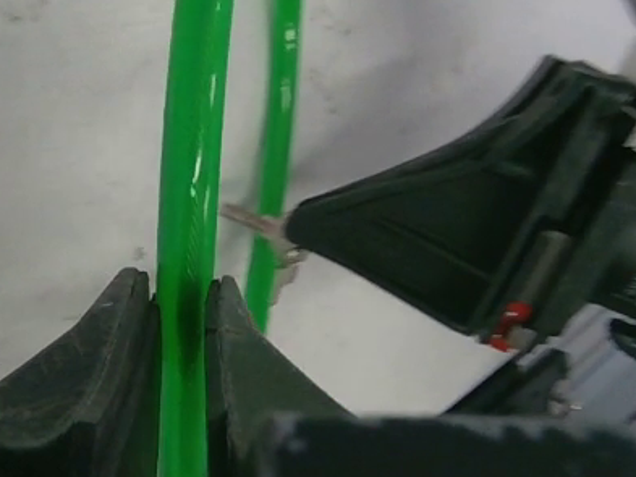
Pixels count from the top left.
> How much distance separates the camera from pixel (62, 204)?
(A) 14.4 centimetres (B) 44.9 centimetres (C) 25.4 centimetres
C
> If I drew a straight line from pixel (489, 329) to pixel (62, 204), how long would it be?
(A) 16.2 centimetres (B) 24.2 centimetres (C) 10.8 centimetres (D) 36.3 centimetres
A
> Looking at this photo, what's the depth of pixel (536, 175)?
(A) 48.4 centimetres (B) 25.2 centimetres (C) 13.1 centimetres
B
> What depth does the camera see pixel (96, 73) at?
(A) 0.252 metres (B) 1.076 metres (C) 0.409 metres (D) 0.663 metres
A
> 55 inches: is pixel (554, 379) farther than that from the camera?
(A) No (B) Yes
A
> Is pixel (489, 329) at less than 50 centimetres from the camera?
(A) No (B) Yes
B
